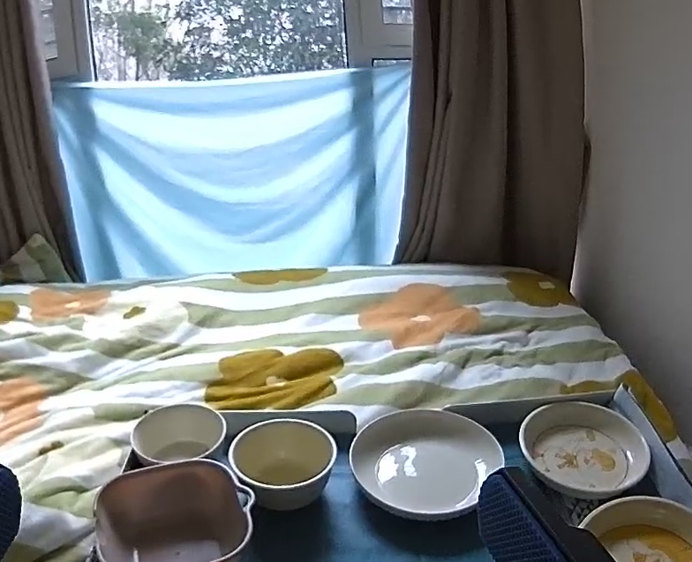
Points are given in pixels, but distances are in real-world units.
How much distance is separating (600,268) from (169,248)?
4.616 ft

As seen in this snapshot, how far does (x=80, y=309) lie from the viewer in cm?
135.5

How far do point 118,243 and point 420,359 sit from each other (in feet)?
3.86

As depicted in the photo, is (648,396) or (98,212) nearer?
(648,396)

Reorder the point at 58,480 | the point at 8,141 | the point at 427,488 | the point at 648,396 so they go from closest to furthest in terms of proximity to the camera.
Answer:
1. the point at 427,488
2. the point at 58,480
3. the point at 648,396
4. the point at 8,141

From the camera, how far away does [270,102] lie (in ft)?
5.54

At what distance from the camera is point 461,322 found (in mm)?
1309

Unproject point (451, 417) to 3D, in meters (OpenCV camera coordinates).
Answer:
(0.134, 0.166, 0.655)

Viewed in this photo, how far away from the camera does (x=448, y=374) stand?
1.12 meters

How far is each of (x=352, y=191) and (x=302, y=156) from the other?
204 millimetres

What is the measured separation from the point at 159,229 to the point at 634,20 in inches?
63.65

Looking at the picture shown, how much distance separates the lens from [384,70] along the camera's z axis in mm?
1680

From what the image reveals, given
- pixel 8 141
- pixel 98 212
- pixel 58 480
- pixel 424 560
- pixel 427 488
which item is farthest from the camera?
pixel 98 212

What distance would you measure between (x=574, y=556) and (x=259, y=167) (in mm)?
1749

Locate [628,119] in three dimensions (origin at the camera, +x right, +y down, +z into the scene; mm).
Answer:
(773, -433, 1280)

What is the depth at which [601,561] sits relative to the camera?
0.272 feet

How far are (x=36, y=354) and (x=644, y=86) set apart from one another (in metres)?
1.63

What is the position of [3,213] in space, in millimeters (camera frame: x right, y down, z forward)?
(-1151, -248, 1586)

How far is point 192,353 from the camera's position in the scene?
3.961 ft

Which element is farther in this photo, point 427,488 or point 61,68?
point 61,68

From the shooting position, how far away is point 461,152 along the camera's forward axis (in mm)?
1584

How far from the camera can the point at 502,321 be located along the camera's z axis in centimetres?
131.4

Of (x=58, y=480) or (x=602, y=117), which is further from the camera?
(x=602, y=117)
